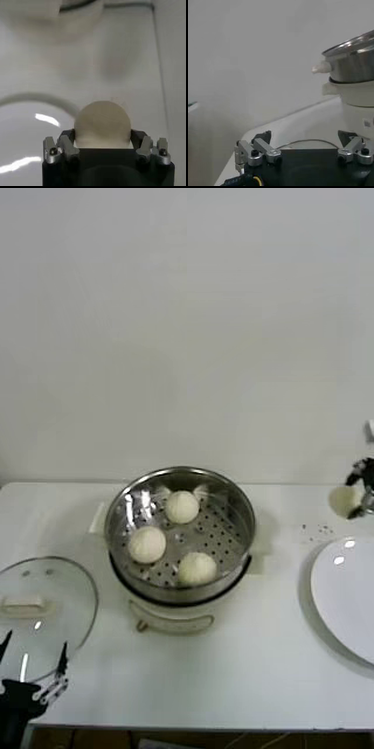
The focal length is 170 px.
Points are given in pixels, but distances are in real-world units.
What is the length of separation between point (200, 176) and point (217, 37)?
70.4 cm

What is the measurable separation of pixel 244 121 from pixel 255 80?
20.3 centimetres

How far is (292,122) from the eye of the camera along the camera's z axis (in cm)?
67.1

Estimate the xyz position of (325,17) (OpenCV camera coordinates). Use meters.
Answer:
(0.180, -0.305, 0.659)

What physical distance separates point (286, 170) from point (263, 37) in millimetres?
636

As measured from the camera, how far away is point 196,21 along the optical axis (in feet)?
2.319

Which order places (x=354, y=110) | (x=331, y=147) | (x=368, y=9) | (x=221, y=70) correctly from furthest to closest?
(x=221, y=70) > (x=368, y=9) > (x=331, y=147) > (x=354, y=110)

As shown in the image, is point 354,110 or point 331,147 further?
point 331,147

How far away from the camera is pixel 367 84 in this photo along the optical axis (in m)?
0.300

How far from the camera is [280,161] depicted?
15.8cm

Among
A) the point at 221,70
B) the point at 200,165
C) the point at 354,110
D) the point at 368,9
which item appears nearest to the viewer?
the point at 354,110

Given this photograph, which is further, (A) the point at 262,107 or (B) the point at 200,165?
(B) the point at 200,165

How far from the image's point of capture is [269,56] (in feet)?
2.359

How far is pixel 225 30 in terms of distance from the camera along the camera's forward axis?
0.707 meters

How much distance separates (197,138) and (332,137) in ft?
2.233

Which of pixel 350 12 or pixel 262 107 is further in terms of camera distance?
pixel 262 107

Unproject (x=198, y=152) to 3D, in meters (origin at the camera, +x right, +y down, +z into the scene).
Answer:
(-0.410, 0.296, 0.858)

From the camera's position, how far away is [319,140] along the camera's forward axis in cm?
45.5

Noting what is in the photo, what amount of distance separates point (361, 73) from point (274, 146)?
0.360 metres

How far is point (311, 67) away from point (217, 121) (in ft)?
1.660

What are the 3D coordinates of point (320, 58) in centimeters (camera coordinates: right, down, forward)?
(16.8, -14.5, 70.4)

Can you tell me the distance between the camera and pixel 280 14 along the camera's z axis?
2.205ft

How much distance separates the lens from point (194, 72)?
2.498 ft
